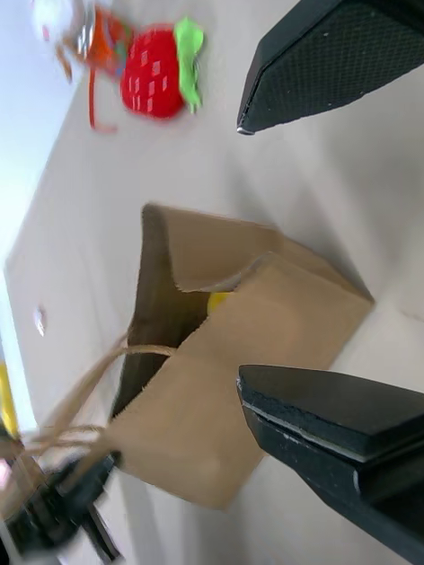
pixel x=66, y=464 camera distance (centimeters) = 24.6
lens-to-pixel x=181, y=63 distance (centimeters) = 32.9
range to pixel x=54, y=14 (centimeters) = 31.9
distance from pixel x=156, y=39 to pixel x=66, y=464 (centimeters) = 37.5
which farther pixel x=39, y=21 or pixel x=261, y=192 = pixel x=39, y=21
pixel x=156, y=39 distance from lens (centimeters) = 33.8
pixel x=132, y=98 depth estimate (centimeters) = 35.2
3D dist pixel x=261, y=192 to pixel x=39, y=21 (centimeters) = 26.3
